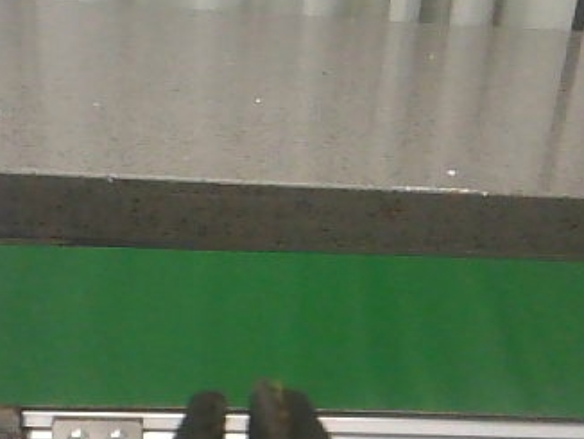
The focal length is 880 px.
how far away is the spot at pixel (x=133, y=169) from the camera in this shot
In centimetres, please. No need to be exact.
approx. 51 cm

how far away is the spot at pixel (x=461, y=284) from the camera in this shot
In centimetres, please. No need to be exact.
approx. 45 cm

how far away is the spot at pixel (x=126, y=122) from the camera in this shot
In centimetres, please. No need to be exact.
approx. 59 cm

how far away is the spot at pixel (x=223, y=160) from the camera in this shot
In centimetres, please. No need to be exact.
approx. 54 cm

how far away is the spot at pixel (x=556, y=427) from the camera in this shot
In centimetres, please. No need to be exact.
approx. 35 cm

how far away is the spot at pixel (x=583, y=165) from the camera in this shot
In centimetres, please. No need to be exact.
approx. 58 cm

